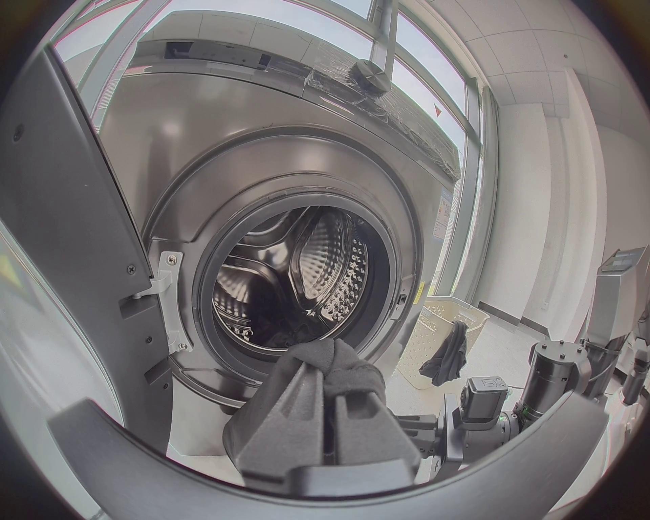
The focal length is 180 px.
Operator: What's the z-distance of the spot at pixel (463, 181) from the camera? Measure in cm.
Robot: 144.9 centimeters.
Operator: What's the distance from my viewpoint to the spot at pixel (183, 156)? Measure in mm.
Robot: 123 millimeters.
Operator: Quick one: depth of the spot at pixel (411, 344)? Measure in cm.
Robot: 66.4 centimeters.
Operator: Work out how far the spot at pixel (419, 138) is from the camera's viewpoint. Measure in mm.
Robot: 231 millimeters.
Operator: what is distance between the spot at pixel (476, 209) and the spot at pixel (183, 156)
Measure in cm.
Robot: 231.5 centimeters.
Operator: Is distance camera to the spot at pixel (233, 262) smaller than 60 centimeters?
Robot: Yes.
